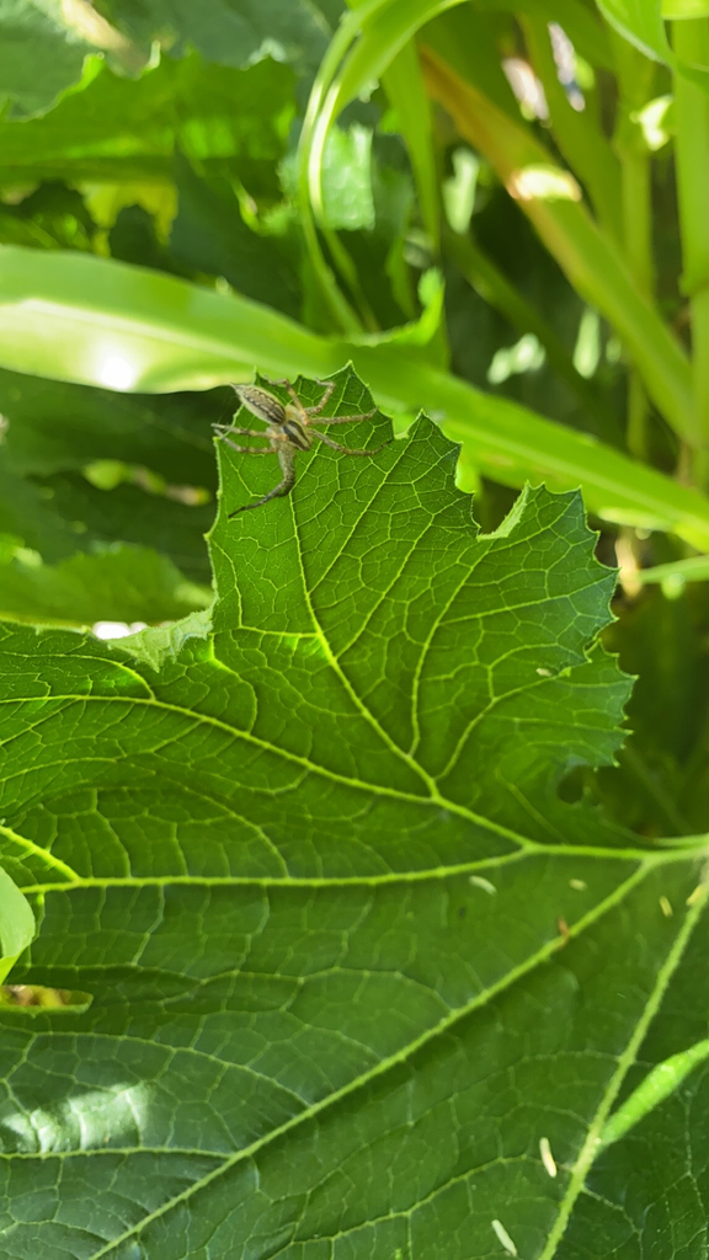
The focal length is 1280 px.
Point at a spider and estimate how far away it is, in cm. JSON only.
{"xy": [286, 431], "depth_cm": 22.2}
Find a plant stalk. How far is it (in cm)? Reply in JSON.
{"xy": [569, 240], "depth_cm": 32.3}
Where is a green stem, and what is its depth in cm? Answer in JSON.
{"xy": [634, 207], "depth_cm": 33.4}
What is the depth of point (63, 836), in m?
0.254
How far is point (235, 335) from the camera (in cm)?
29.7
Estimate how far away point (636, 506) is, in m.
0.309
